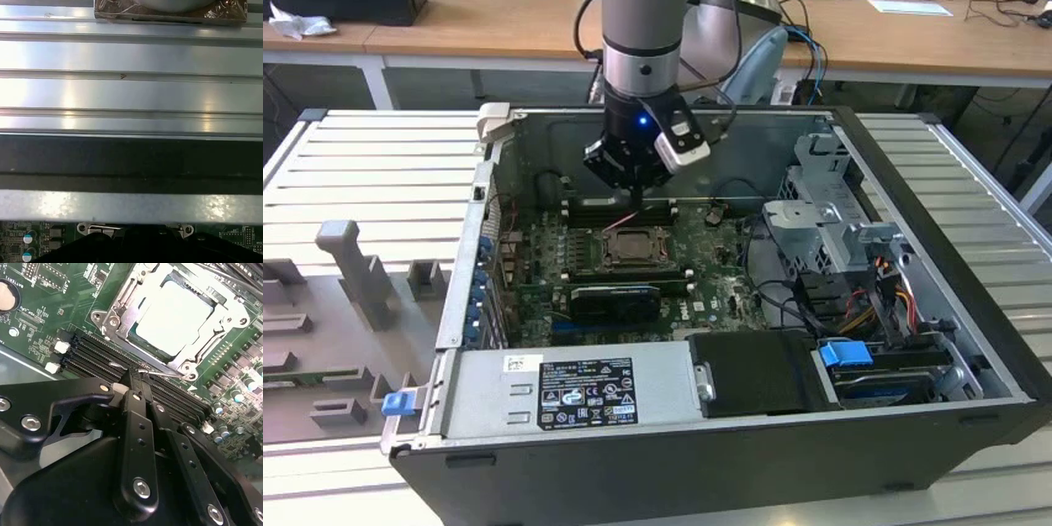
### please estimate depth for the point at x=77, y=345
7 inches

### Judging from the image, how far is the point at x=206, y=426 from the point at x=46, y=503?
7 inches

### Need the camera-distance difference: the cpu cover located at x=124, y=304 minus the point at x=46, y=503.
4 inches

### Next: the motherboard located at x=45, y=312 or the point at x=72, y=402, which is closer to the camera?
The point at x=72, y=402

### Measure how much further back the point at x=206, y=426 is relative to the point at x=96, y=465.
5 inches

